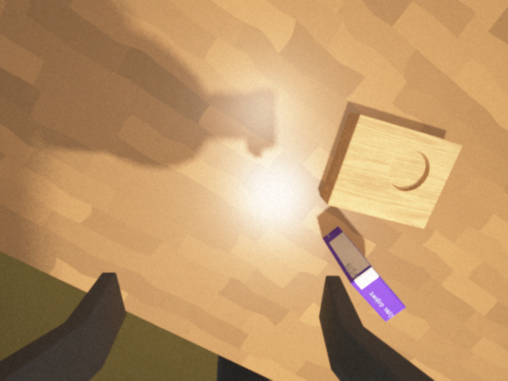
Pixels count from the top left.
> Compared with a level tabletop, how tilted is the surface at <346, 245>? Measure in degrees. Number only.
90
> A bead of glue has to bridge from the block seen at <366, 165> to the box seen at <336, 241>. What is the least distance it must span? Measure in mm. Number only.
20
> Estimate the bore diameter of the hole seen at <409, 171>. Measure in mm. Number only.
29
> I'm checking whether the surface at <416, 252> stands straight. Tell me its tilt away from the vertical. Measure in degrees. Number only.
90
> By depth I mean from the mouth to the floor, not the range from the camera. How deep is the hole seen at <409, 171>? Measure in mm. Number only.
5
